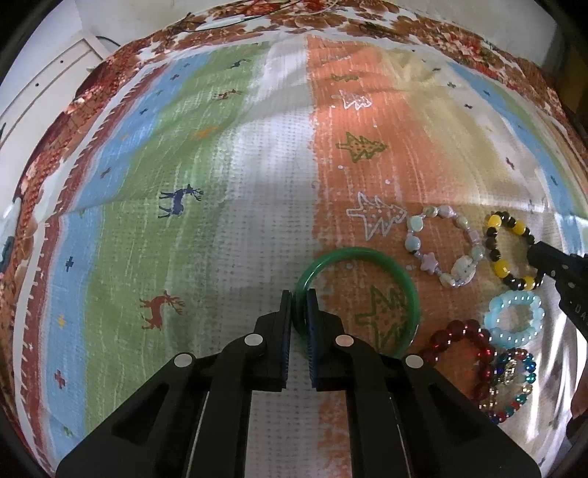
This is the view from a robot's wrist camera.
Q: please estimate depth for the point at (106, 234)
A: Estimated at 14.1 centimeters.
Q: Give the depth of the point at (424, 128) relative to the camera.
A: 18.2 centimeters or so.
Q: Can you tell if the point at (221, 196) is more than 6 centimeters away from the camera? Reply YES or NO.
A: YES
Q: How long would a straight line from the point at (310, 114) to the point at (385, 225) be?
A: roughly 12.5 centimeters
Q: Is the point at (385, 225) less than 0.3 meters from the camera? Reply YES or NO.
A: YES
